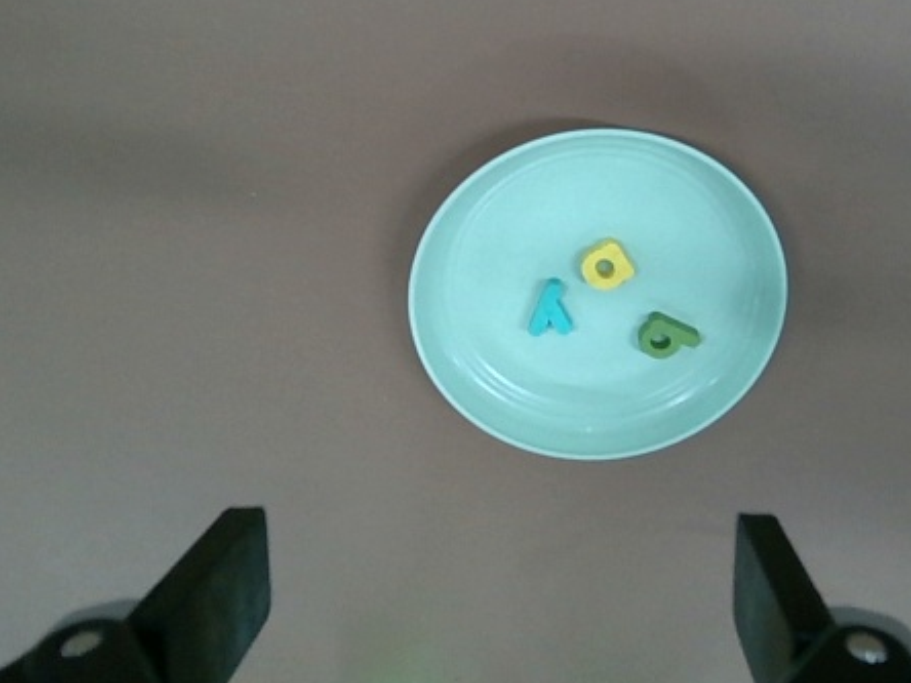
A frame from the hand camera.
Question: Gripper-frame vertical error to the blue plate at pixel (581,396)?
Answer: Move the gripper 6.6 centimeters down.

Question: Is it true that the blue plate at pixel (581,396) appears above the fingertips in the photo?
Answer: Yes.

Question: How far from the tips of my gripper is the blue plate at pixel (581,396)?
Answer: That's about 30.3 centimeters.

